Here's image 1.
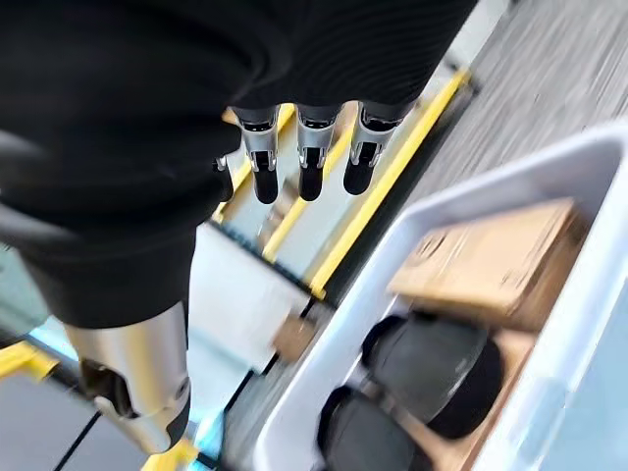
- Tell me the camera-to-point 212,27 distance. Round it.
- 5 centimetres
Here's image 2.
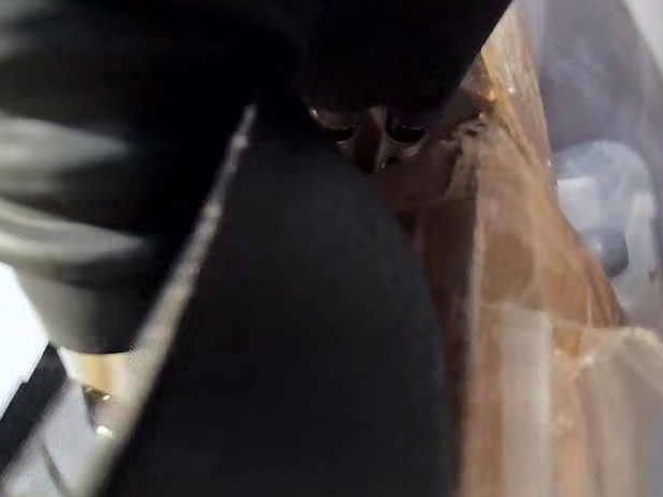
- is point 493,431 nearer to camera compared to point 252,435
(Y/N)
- N
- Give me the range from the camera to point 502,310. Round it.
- 9 centimetres
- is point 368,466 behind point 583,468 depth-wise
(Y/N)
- N
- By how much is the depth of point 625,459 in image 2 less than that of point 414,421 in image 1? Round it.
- 28 centimetres
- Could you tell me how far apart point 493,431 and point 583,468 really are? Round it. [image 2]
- 3 centimetres
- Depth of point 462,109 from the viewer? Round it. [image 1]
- 143 centimetres
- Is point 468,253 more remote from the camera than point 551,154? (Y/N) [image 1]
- Y
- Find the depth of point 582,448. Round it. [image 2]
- 9 centimetres
